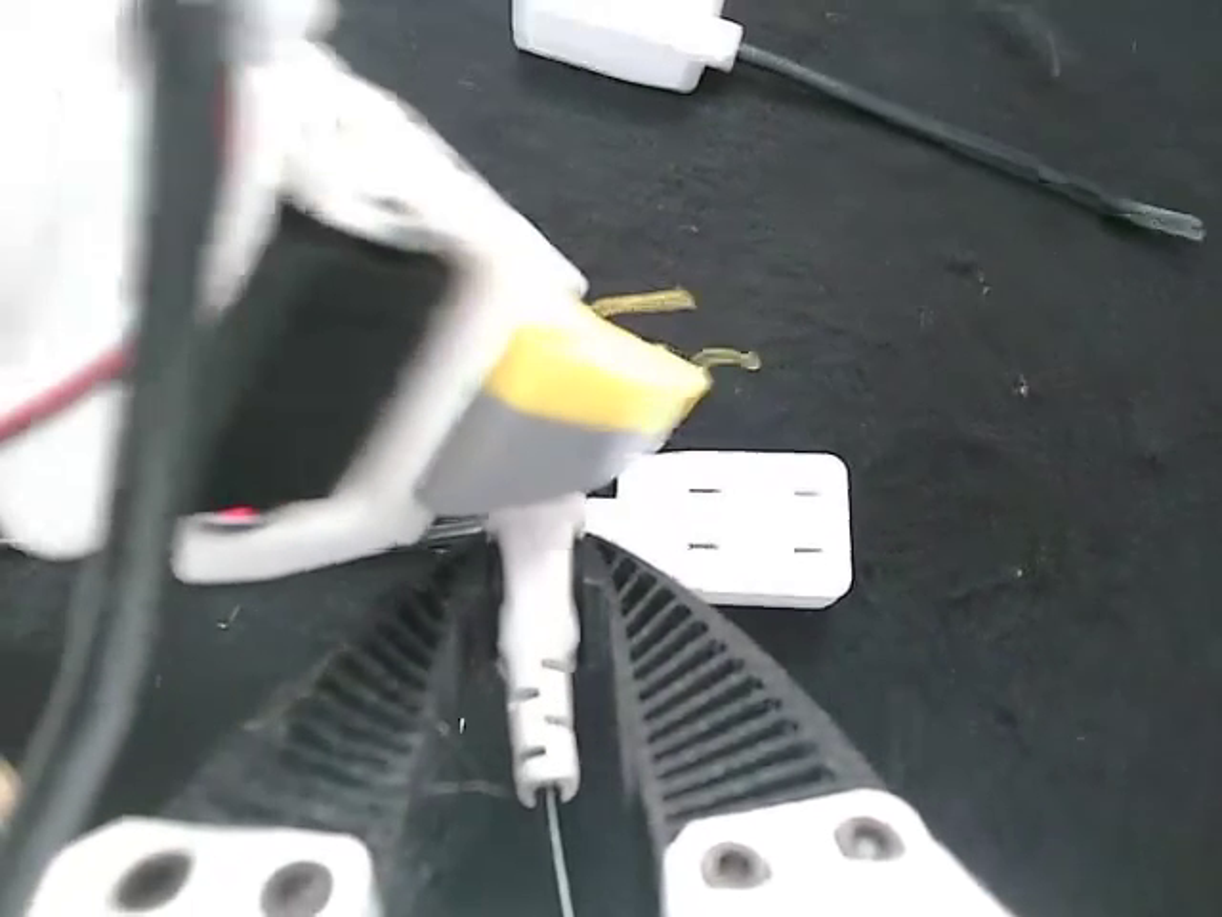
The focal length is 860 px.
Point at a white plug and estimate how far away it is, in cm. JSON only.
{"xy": [652, 42], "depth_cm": 22.7}
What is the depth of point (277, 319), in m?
0.081
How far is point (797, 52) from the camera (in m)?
0.246
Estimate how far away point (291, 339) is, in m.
0.083
